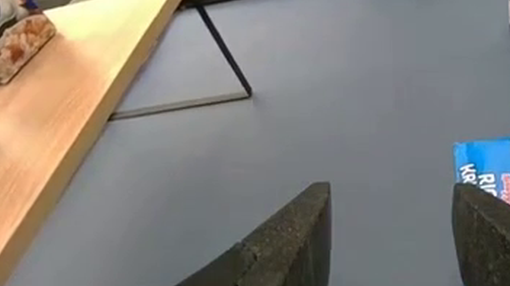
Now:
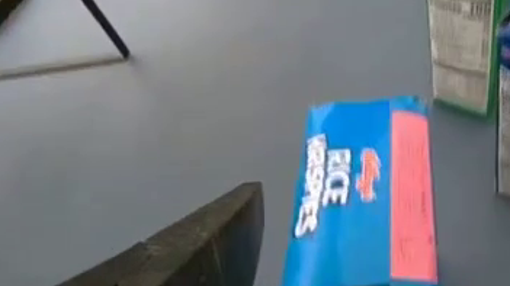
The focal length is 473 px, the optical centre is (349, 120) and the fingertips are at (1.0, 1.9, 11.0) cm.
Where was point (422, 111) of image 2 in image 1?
out of view
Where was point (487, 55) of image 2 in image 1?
out of view
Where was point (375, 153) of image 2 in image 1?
out of view
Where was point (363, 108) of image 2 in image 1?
[496, 145]
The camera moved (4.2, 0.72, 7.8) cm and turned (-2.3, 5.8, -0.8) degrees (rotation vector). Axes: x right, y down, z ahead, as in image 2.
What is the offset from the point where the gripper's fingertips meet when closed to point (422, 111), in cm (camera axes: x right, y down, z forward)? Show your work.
In image 1: out of view, so can't triangulate
Depth ≈ 14.8 cm
Right of the camera = (x − centre x) × depth ÷ focal length = (422 − 349) × 14.8 ÷ 473 = 2.3 cm
Down from the camera = (y − centre y) × depth ÷ focal length = (111 − 120) × 14.8 ÷ 473 = -0.3 cm
Offset = (right, down, depth) − fingertips = (2.3, -0.3, 14.8) − (1.0, 1.9, 11.0) = (1.3, -2.2, 3.8) cm
Would closing now pinch that exact spot? no
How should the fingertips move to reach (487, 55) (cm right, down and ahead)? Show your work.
In image 1: out of view, so can't triangulate
Depth ≈ 25.0 cm
Right of the camera = (x − centre x) × depth ÷ focal length = (487 − 349) × 25.0 ÷ 473 = 7.3 cm
Down from the camera = (y − centre y) × depth ÷ focal length = (55 − 120) × 25.0 ÷ 473 = -3.4 cm
Offset = (right, down, depth) − fingertips = (7.3, -3.4, 25.0) − (1.0, 1.9, 11.0) = (6.3, -5.3, 14.0) cm
Would closing now pinch that exact spot? no
